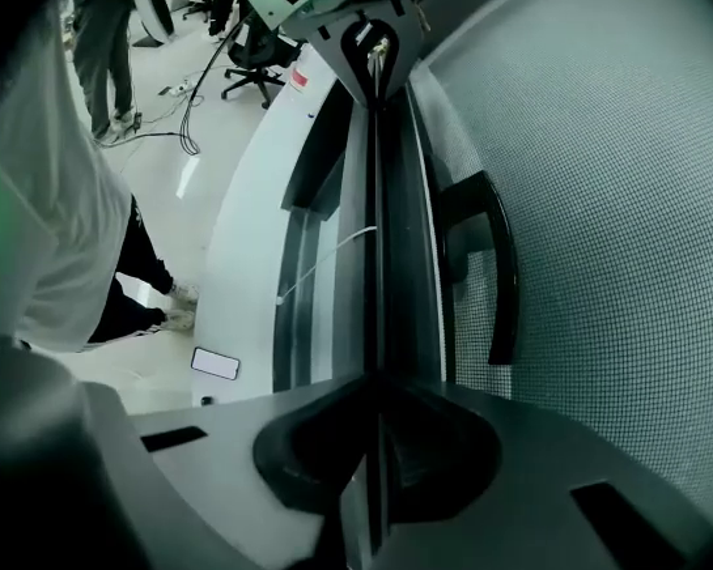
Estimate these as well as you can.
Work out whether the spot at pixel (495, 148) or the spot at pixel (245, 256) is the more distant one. The spot at pixel (245, 256).
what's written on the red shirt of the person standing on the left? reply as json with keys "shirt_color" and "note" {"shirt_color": "white", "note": "the shirt on the left is white, not red, and no writing can be made out on it"}
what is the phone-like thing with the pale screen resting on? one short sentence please it's lying on the white surface.
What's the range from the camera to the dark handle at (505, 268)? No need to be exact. Around 11cm.
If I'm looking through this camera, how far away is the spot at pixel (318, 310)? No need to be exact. Around 73cm.
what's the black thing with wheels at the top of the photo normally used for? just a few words sitting on
